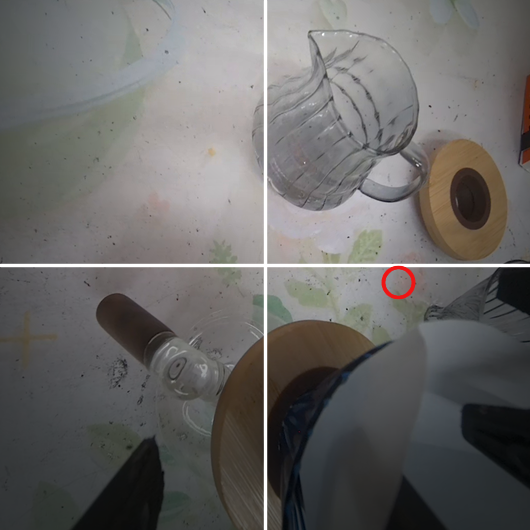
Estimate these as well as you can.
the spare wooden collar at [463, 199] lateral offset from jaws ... Right 223 mm.
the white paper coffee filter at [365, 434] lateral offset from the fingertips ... Right 27 mm.
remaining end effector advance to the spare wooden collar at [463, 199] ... 294 mm.
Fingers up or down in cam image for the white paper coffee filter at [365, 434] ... Up.
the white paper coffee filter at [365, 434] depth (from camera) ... 85 mm.
